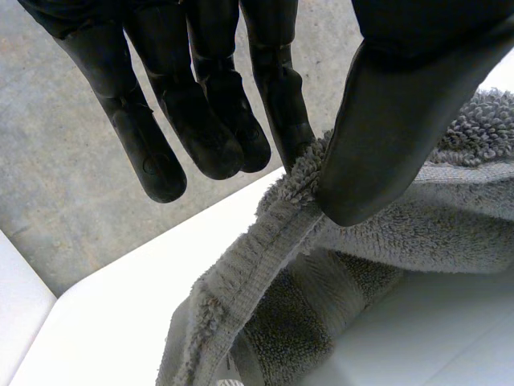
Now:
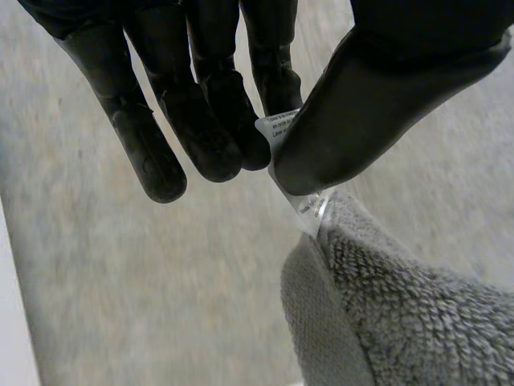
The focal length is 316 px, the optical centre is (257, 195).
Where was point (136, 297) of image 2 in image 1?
[64, 156]
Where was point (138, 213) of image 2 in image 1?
[38, 78]
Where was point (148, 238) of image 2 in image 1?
[57, 101]
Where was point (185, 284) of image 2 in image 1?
[105, 137]
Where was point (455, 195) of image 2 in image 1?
[335, 22]
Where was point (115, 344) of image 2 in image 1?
[59, 197]
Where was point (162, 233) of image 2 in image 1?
[69, 95]
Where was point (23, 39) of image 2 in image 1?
out of view
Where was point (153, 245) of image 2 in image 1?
[64, 107]
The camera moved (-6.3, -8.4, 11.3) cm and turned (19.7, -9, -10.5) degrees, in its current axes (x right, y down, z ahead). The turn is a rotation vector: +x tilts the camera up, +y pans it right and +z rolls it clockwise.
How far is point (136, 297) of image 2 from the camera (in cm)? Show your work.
In image 1: (64, 156)
Lens distortion: small
Corrected for the turn = (64, 156) rotated by (-19.7, 9, 10.5) degrees = (126, 236)
Parallax in y = 236 - 297 = -61 px
Pixels from centre = 236 - 195 = 41 px
Depth = (focal length × move down - pixels from centre × move ahead) / parallax = (316 × (-8.4) - 41 × 11.3) / (-61) = (-2654.4 - 463.3) / (-61) = -3117.7 / (-61) = 51.1 cm
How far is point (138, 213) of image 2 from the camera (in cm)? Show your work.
In image 1: (38, 78)
Lens distortion: small
Corrected for the turn = (38, 78) rotated by (-19.7, 9, 10.5) degrees = (129, 168)
Parallax in y = 168 - 213 = -45 px
Pixels from centre = 168 - 195 = -27 px
Depth = (focal length × move down - pixels from centre × move ahead) / parallax = (316 × (-8.4) - (-27) × 11.3) / (-45) = (-2654.4 - (-305.1)) / (-45) = -2349.3 / (-45) = 52.2 cm
